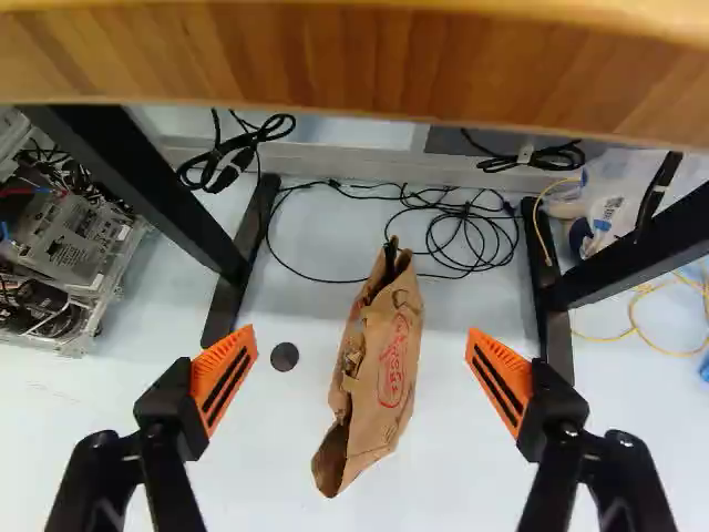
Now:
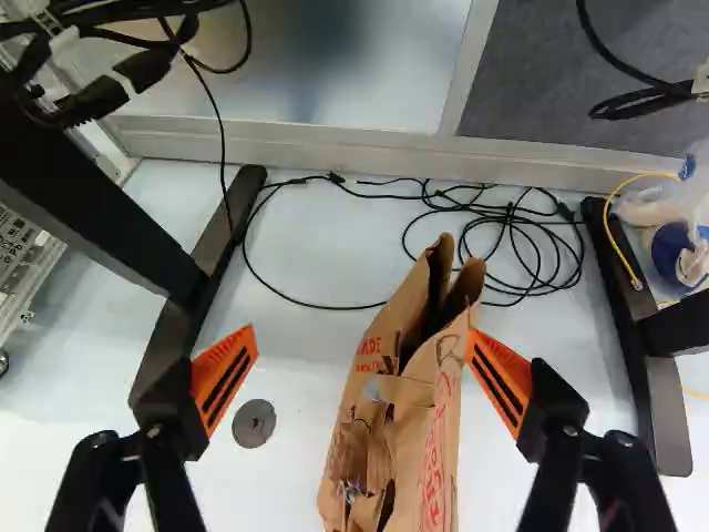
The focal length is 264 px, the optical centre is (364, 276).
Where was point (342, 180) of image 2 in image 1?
[339, 184]
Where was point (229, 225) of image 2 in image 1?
[259, 221]
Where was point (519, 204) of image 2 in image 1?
[474, 202]
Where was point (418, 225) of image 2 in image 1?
[397, 220]
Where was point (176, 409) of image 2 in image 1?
on the gripper
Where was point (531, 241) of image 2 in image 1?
[479, 231]
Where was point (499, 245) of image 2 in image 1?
[455, 235]
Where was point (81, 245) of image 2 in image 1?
[183, 241]
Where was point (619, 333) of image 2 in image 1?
[534, 295]
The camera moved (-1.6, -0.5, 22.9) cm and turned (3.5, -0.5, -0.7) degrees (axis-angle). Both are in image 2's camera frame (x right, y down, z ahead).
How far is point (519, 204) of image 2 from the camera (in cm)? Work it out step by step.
Match in image 1: (474, 202)
Lens distortion: small
Corrected for the turn = (474, 202) rotated by (-3.5, 0.5, 0.7) degrees = (476, 220)
Shift in x = 476 - 519 = -43 px
Pixels from centre = 476 - 364 = 112 px
Depth = (focal length * move right - pixels from centre * move ahead) / shift = (264 * (-1.6) - 112 * 22.9) / (-43) = (-422.4 - 2564.8) / (-43) = -2987.2 / (-43) = 69.5 cm
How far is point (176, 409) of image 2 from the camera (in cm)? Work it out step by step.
Match in image 1: it moves with the camera, so can't triangulate
Estimated depth ~ 10.7 cm
